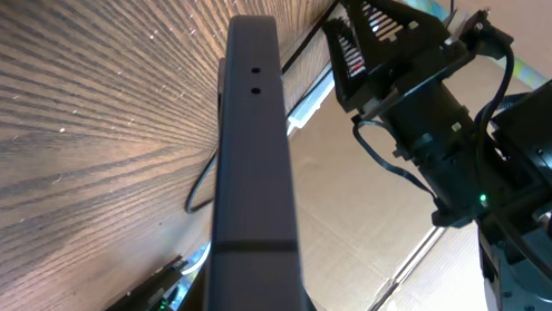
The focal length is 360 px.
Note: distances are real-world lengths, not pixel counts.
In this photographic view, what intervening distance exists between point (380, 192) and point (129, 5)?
0.944 meters

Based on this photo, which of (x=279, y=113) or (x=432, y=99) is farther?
(x=432, y=99)

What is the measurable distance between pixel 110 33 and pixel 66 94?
0.071 ft

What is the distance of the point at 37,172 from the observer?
0.112 m

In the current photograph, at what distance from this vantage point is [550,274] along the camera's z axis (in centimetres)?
25.9

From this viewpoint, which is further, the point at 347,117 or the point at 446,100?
the point at 347,117

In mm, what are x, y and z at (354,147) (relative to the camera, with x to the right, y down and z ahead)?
(206, -22, 980)

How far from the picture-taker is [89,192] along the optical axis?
6.10 inches

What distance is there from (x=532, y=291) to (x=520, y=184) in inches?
3.06

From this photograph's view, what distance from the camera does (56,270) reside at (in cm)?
18.0

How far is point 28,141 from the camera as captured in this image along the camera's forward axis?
0.325ft

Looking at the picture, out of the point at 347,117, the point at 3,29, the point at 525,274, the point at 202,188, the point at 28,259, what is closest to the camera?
the point at 3,29

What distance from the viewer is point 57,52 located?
8.7 cm

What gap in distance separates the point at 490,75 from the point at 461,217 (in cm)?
82.1

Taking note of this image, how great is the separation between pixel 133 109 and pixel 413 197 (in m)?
0.938

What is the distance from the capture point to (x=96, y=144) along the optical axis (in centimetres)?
13.3

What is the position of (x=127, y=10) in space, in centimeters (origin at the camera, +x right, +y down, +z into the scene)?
(-4.2, -4.1, 9.9)

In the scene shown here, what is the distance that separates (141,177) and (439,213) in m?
0.240

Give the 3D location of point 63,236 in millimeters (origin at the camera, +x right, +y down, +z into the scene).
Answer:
(-98, 38, 162)

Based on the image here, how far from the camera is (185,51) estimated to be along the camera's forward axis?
14.4 centimetres

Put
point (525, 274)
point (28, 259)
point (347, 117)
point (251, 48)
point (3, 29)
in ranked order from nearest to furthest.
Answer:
point (3, 29), point (251, 48), point (28, 259), point (525, 274), point (347, 117)

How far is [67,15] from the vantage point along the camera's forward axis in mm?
82

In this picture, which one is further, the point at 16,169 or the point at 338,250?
the point at 338,250
